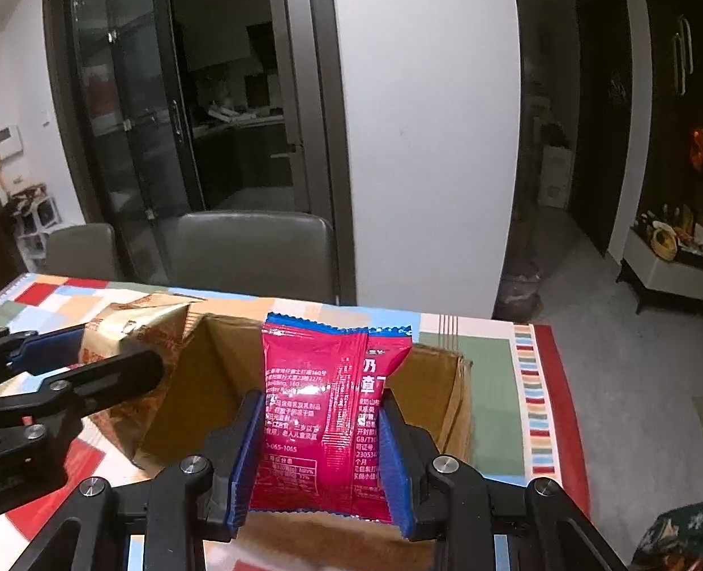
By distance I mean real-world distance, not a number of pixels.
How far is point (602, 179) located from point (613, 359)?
1559 millimetres

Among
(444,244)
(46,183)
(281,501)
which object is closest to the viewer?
(281,501)

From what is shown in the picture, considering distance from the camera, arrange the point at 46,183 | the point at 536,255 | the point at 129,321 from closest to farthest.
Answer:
the point at 129,321, the point at 46,183, the point at 536,255

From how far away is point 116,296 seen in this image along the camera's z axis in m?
0.618

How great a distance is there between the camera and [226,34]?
2.667 m

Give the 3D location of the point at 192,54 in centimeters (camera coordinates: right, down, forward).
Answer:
(-158.2, -247.7, 280.0)

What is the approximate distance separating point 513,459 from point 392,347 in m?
0.301

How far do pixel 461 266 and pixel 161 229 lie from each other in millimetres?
1510

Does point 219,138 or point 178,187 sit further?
point 219,138

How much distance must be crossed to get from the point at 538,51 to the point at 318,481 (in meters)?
3.871

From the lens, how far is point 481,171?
1.110m

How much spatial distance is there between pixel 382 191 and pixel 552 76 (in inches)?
109.68

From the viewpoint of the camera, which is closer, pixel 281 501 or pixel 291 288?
pixel 281 501

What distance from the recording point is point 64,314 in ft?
1.884

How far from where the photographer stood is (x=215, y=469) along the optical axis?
2.80 inches

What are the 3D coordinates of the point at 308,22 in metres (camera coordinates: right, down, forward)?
(-0.132, -0.985, 1.025)

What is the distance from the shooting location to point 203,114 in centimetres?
302.2

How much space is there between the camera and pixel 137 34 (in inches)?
41.93

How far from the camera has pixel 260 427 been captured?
98mm

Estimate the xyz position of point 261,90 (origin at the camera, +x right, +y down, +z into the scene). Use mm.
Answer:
(-917, -2128, 3278)

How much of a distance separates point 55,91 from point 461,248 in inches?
85.93

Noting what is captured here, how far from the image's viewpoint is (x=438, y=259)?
1.335m

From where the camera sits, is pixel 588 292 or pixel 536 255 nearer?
pixel 588 292
